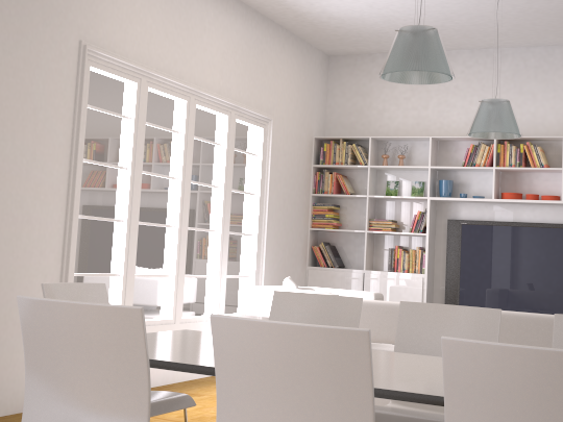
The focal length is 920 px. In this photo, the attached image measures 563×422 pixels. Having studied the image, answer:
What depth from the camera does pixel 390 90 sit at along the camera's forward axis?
34.8 ft

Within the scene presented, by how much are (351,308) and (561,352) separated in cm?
240

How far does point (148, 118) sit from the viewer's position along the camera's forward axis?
733 centimetres

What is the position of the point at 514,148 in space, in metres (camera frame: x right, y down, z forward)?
(2.38, -0.65, 9.68)

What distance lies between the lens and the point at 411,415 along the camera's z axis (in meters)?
4.00

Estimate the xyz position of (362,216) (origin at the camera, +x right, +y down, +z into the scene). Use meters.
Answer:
(0.90, 0.05, 10.53)

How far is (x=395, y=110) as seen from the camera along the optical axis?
1056cm

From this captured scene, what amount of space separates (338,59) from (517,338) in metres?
5.74

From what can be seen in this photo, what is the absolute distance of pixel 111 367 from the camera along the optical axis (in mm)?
2825

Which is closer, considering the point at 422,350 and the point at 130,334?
the point at 130,334

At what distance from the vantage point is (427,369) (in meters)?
3.52

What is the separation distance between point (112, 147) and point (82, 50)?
2.73 ft

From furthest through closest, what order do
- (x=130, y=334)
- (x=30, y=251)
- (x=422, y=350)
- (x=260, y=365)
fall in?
1. (x=30, y=251)
2. (x=422, y=350)
3. (x=130, y=334)
4. (x=260, y=365)

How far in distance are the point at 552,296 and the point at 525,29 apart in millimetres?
2692

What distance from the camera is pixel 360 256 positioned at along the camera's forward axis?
10513 millimetres

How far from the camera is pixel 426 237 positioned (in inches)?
391

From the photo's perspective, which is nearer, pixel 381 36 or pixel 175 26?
pixel 175 26

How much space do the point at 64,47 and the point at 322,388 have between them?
4282mm

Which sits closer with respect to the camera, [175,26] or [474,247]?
[175,26]

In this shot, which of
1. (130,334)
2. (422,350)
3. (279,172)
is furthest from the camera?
(279,172)

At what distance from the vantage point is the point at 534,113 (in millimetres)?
9964

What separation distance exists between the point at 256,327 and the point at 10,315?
3643 mm

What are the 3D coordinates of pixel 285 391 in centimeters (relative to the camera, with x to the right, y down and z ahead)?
(1, 49, 259)
